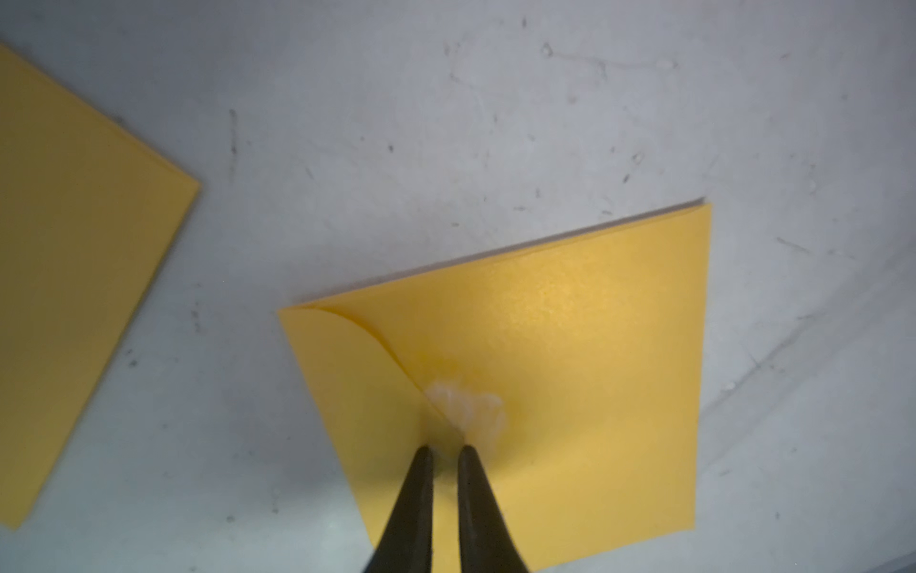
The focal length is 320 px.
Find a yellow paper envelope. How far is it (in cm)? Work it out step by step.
Pixel: (558, 331)
Endpoints: (339, 456), (700, 366)
Apparent size = √((700 - 339)² + (456 - 366)²) = 372 px
Actual size ≈ 11.0 cm
Distance from the camera = focal length · actual size / apparent size = 320 · 11.0 / 372 = 9.5 cm
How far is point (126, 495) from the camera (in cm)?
9.1
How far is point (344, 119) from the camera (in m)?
0.068
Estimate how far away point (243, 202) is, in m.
0.071
